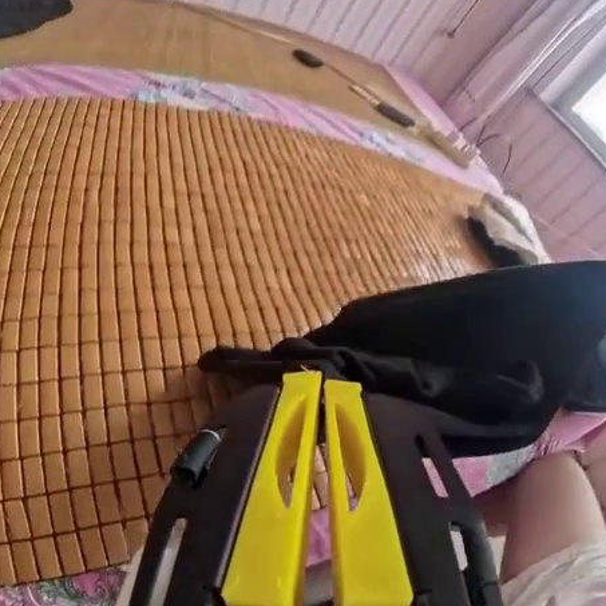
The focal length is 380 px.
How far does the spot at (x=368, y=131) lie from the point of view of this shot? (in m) 1.237
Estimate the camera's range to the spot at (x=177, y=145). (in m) 0.747
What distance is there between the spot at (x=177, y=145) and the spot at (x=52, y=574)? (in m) 0.760
